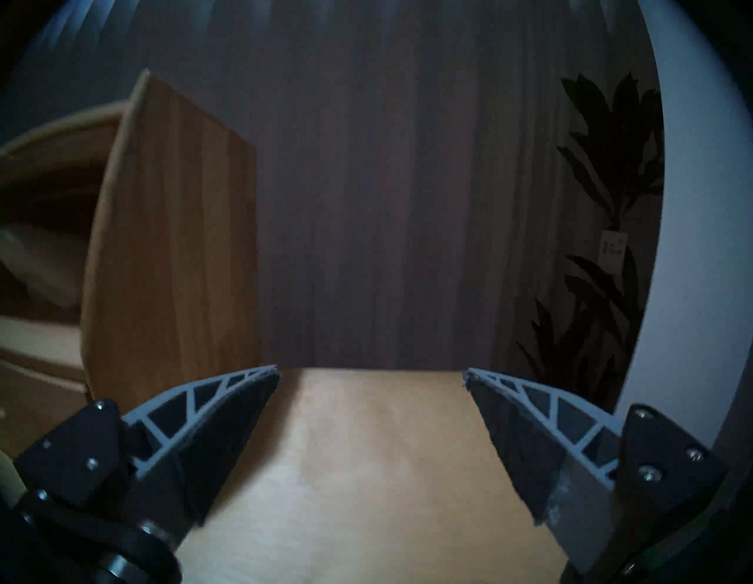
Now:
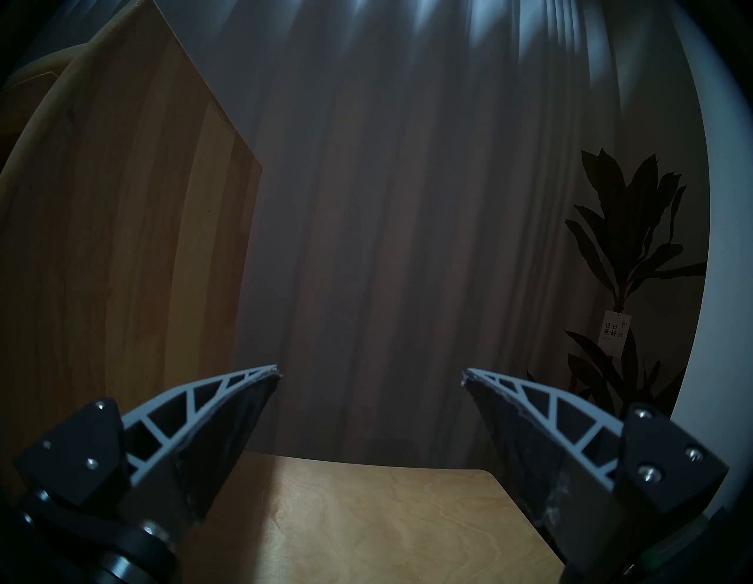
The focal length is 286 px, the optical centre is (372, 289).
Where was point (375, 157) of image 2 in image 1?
[365, 116]
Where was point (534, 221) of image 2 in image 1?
[528, 153]
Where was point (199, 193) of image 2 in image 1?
[211, 179]
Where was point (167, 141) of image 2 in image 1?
[185, 152]
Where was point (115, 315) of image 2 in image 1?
[174, 255]
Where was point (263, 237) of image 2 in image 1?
[277, 208]
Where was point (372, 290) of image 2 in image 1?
[380, 241]
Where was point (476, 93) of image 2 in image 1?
[454, 38]
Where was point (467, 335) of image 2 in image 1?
[474, 271]
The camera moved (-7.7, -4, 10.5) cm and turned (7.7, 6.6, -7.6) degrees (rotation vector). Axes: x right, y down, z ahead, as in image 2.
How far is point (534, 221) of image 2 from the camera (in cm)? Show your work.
Same point in image 1: (528, 153)
Lens distortion: too large to triangulate
Depth by eye ≈ 98.6 cm
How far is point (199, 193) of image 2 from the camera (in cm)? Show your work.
Same point in image 1: (211, 179)
Lens distortion: too large to triangulate
Depth by eye ≈ 21.1 cm
